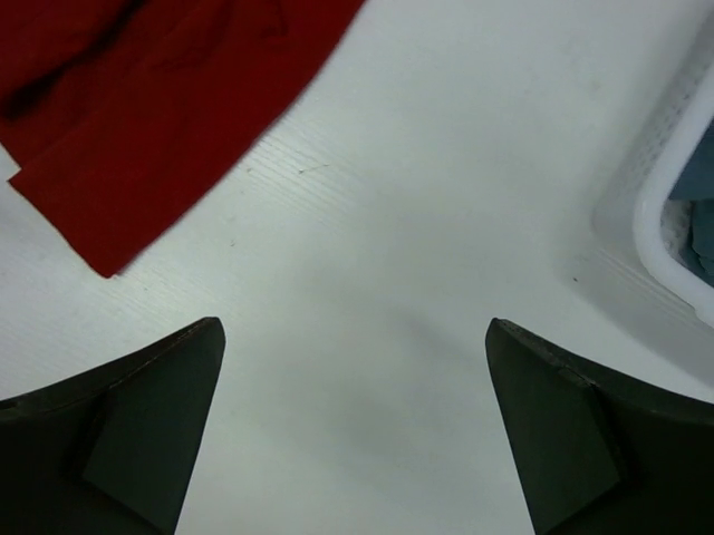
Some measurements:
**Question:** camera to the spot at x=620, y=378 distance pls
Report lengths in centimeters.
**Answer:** ~9.1 cm

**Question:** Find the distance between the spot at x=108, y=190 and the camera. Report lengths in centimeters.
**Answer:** ~28.5 cm

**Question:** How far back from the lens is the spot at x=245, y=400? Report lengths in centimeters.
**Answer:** ~31.0 cm

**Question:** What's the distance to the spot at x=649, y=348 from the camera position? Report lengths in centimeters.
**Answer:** ~33.7 cm

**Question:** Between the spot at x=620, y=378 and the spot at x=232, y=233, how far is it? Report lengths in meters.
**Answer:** ~0.255 m

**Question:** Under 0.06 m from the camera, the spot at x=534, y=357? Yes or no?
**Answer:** no

